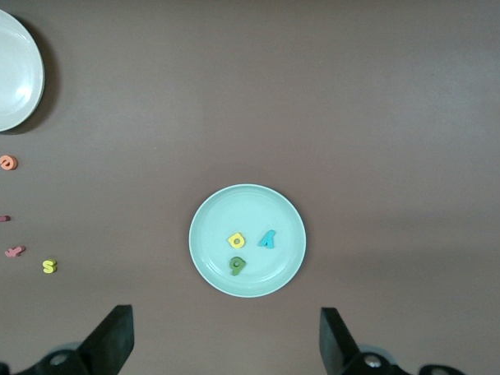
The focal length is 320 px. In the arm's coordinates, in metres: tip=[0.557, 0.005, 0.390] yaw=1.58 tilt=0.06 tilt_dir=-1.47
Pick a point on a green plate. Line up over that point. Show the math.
Green plate: pixel (251, 210)
Where the gripper would land: (255, 206)
Gap right in the picture ≈ -0.008 m
Gap up in the picture ≈ -0.007 m
Picture right, in the arm's axes = (cos(yaw), sin(yaw)) = (cos(1.58), sin(1.58)) = (-0.009, 1.000)
Picture up, in the arm's axes = (-sin(yaw), cos(yaw)) = (-1.000, -0.009)
Move = gap right · picture right + gap up · picture up = -0.008 · (-0.009, 1.000) + (-0.007) · (-1.000, -0.009) = (0.007, -0.008) m
Goal = tip + move = (0.557, 0.005) + (0.007, -0.008) = (0.564, -0.003) m
Length of the move = √(0.007² + (-0.008)²) = 0.011 m
Lined up already (within 0.02 m)? 0.011 < 0.02, so yes
